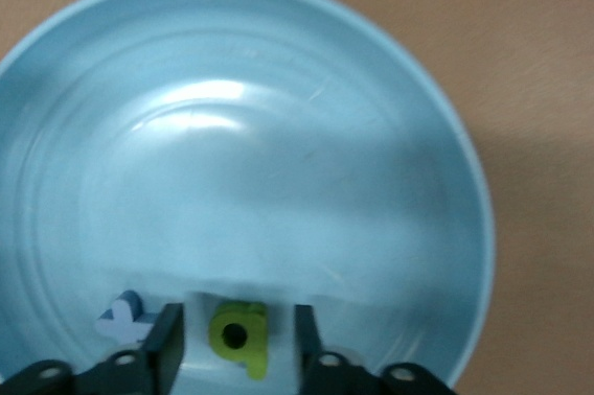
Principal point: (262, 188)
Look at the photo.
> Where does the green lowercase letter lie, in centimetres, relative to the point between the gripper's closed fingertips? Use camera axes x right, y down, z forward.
(0.1, 0.0, 0.6)
